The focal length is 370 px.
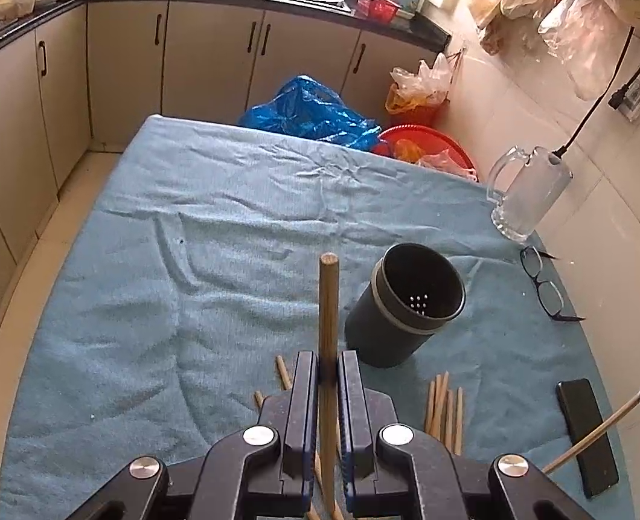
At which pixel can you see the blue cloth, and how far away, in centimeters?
(185, 250), 38.0 centimeters

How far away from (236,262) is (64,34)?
1.261m

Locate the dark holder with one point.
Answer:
(406,307)

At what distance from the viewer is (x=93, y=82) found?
1234 mm

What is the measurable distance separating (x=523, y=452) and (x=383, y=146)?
694mm

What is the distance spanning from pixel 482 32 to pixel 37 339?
1206 mm

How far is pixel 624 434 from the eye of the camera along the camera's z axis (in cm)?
44.0

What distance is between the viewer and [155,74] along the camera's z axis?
126.0 cm

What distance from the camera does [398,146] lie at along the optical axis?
0.980 meters

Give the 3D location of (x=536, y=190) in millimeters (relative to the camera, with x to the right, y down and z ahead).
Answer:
(341, -111, 509)

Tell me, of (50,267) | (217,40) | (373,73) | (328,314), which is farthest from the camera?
(373,73)

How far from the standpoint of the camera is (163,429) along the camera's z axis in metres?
0.256

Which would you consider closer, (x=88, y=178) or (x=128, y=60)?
(x=128, y=60)

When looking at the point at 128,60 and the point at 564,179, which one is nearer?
the point at 564,179

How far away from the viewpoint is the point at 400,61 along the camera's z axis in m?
1.297

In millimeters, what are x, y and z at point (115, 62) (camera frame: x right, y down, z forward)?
(-831, -801, 1184)

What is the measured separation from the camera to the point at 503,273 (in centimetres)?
50.0

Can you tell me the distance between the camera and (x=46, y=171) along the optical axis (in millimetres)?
1092

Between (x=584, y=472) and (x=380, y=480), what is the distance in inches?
16.98
